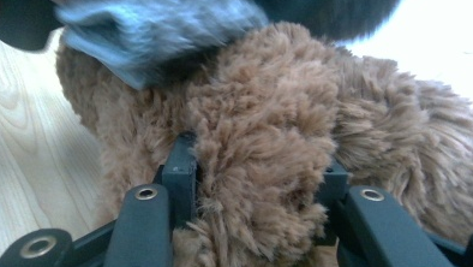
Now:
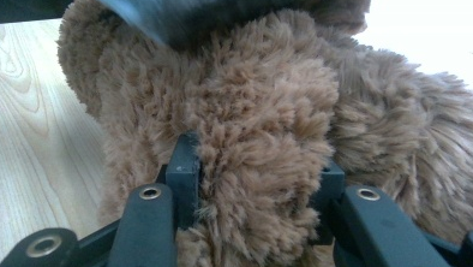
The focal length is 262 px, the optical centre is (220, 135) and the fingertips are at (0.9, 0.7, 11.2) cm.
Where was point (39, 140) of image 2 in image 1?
[27, 157]
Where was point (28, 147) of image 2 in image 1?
[15, 165]
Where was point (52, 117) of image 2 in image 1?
[41, 135]
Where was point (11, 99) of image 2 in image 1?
out of view
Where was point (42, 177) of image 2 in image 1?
[29, 194]
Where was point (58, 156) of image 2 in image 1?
[47, 174]
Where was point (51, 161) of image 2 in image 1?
[39, 178]
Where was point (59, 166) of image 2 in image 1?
[48, 184]
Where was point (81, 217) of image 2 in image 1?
[72, 227]
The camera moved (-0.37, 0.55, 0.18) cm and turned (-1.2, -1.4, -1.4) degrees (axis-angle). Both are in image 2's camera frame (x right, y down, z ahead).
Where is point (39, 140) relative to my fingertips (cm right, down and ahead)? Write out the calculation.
Match in image 1: (27, 157)
Lens distortion: small
Corrected for the turn = (27, 157) rotated by (1.2, 1.4, 1.4) degrees = (37, 147)
Parallax in y = 147 − 140 = 7 px, too small to triangulate
Estimated depth ≈ 20.9 cm
Right of the camera ≈ -14.6 cm
Down from the camera ≈ 0.4 cm
From the fingertips = (right, down, depth) − fingertips = (-14.6, 0.4, 20.9) − (0.9, 0.7, 11.2) = (-15.5, -0.3, 9.7) cm
Is that point where the fingertips would close? no
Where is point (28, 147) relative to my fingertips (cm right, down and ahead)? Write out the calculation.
Match in image 1: (15, 165)
Lens distortion: small
Corrected for the turn = (15, 165) rotated by (1.2, 1.4, 1.4) degrees = (25, 154)
Parallax in y = 154 − 147 = 7 px, too small to triangulate
Estimated depth ≈ 20.2 cm
Right of the camera ≈ -15.0 cm
Down from the camera ≈ 0.9 cm
From the fingertips = (right, down, depth) − fingertips = (-15.0, 0.9, 20.2) − (0.9, 0.7, 11.2) = (-15.9, 0.2, 9.0) cm
Is that point where the fingertips would close? no
